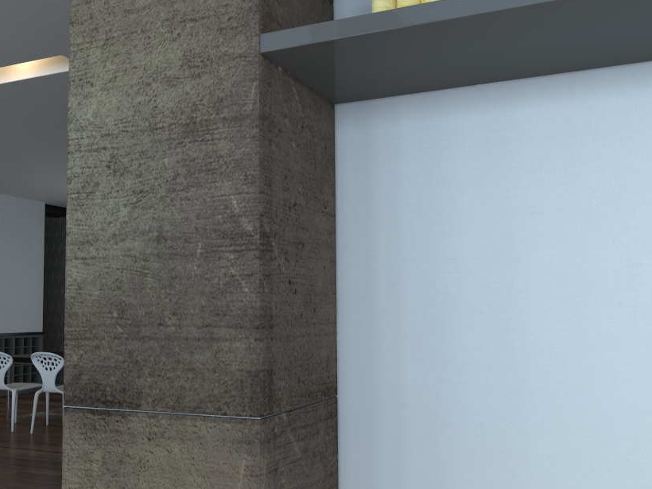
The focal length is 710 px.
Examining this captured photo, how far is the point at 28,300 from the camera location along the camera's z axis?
422 inches

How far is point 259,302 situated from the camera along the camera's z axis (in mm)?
1402

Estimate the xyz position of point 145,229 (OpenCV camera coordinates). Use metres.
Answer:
(-0.39, -0.03, 1.52)

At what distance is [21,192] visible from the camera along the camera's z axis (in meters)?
10.2

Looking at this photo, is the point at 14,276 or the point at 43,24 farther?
the point at 14,276

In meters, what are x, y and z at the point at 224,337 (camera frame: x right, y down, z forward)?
(-0.21, 0.19, 1.42)

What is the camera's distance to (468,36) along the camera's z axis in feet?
4.54

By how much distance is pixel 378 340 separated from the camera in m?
1.72

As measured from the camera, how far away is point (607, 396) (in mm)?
1512

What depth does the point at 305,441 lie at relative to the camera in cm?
156

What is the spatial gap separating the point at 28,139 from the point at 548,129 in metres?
6.65

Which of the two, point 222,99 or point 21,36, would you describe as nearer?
point 222,99

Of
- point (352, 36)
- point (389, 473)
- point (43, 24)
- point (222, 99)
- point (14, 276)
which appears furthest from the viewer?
point (14, 276)

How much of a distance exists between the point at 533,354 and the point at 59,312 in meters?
11.6

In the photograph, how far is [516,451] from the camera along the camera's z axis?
1.57 meters

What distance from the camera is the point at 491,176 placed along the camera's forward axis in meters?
1.65

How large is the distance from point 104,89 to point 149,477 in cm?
86

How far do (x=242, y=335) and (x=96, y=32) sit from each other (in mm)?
791

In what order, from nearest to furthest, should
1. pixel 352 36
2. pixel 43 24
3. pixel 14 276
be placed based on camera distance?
pixel 352 36 → pixel 43 24 → pixel 14 276

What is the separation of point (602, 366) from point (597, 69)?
25.5 inches

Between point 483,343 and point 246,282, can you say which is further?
point 483,343

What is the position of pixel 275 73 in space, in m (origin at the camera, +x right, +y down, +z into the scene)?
(-0.11, -0.36, 1.51)

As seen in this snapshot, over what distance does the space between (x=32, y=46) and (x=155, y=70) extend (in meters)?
3.65
